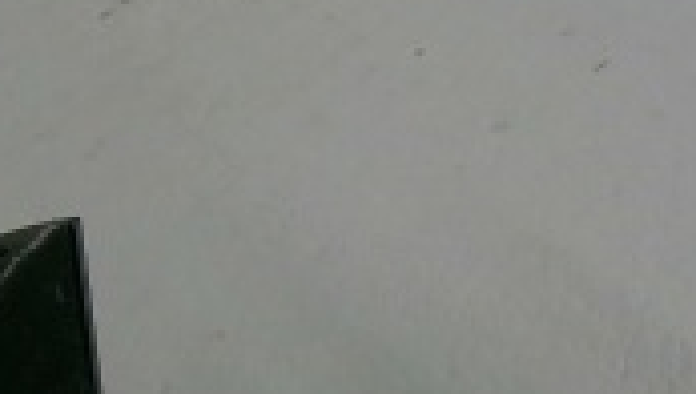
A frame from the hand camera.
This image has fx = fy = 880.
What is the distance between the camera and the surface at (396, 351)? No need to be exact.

165 mm

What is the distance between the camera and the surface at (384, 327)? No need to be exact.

168 mm

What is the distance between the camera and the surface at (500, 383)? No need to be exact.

159 mm

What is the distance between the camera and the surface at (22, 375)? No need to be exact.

84 mm

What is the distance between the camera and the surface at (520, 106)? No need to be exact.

206 mm

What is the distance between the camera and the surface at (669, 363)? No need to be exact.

160 mm

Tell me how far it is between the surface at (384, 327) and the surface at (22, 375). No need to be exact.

93 mm

